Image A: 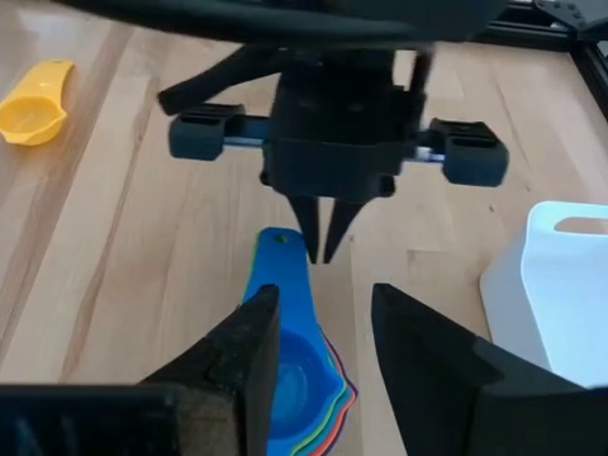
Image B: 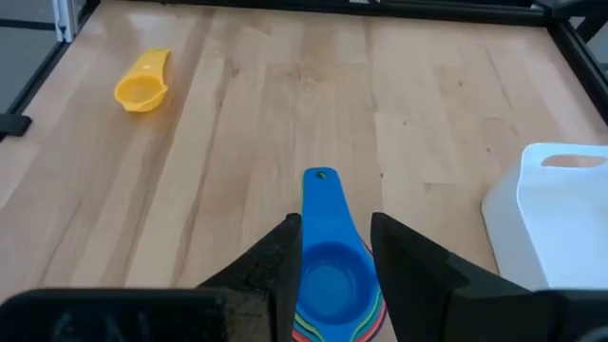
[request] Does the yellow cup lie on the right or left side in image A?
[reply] Left.
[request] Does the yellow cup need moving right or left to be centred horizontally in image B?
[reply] Right.
